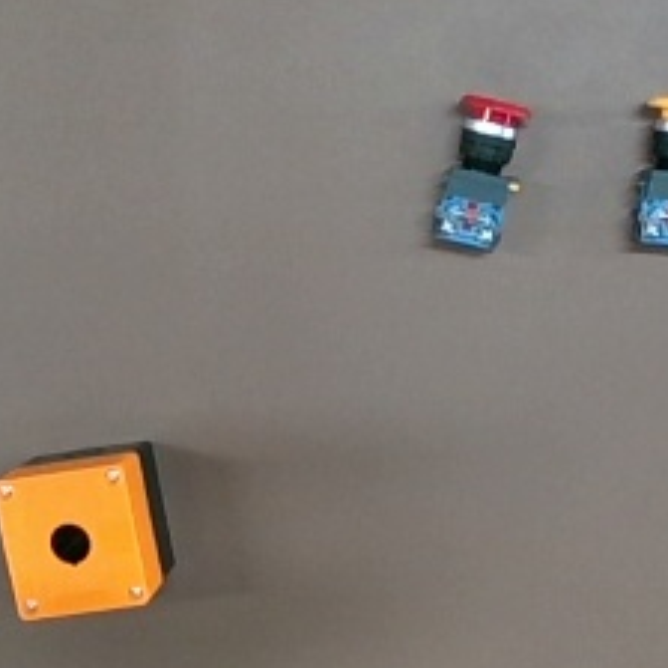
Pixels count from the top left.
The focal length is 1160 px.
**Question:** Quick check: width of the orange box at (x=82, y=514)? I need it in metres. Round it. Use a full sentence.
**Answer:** The span of the orange box at (x=82, y=514) from edge to edge is 0.08 m.

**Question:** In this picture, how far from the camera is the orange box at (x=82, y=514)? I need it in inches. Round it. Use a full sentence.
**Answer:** The orange box at (x=82, y=514) has a depth from the camera of 24 in.

